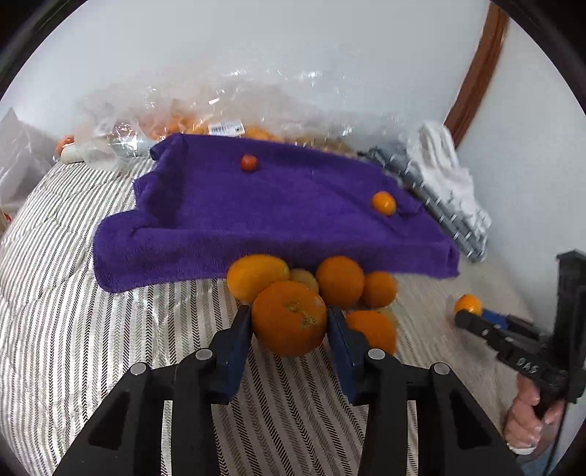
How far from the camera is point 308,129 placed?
0.36 metres

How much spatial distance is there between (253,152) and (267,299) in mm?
240

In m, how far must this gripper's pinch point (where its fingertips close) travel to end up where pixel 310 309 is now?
0.03

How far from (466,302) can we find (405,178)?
30.6 centimetres

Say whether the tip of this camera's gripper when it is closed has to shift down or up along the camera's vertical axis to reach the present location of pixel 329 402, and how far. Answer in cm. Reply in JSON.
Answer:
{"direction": "down", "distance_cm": 5.6}

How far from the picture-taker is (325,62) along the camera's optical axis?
330mm

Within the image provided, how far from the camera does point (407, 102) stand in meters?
0.44

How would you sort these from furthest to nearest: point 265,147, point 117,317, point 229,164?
point 265,147 > point 229,164 > point 117,317

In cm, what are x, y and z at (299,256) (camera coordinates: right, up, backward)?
(0.6, -0.1, -16.1)

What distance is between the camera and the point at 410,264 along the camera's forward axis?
0.22 metres

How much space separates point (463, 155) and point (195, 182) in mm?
741

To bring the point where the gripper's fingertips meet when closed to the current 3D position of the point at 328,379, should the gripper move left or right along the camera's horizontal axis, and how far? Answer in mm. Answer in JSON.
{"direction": "right", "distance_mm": 24}

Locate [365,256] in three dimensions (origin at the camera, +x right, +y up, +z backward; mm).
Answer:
(64, -2, -186)

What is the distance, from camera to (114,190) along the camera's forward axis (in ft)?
0.62

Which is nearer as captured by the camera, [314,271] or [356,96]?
[314,271]

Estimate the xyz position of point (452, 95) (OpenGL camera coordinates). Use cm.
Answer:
(49.5, 48.9, -42.3)

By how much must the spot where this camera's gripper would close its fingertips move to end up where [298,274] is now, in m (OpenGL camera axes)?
(0.006, 0.021, -0.022)

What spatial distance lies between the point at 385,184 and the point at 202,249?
30.7cm

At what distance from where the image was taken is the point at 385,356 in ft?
0.24

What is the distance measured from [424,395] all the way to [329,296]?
0.10 m

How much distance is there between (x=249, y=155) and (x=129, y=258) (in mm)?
207

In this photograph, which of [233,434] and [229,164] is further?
[229,164]

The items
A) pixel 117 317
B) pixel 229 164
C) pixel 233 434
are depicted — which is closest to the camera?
pixel 233 434

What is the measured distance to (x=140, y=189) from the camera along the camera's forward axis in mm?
153

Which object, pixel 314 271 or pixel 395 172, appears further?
pixel 395 172

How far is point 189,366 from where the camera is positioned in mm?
68

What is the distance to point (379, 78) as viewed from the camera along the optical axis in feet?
1.23
